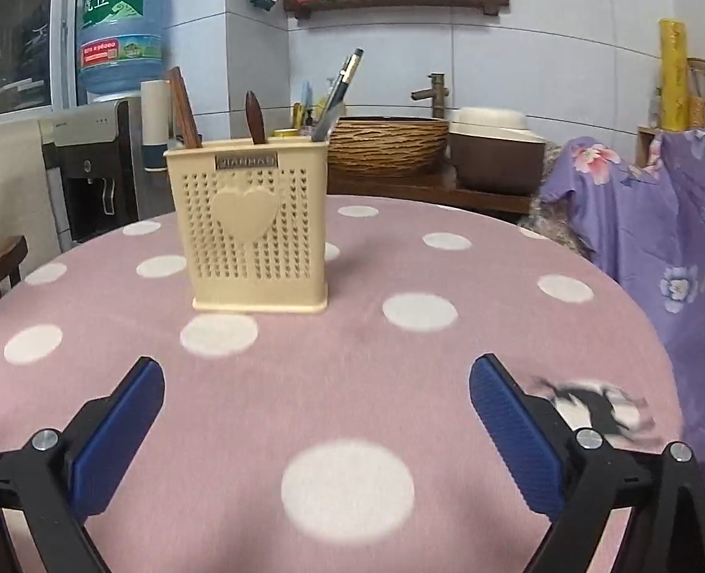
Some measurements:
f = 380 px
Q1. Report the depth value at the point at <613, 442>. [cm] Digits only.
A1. 19.8

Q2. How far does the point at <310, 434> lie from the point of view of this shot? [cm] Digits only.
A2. 22.6

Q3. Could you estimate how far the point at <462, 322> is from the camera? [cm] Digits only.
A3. 34.4

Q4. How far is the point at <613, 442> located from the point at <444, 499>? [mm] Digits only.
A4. 127

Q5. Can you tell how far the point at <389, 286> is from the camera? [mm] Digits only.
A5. 406

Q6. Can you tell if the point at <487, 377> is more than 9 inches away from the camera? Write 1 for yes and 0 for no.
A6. 0

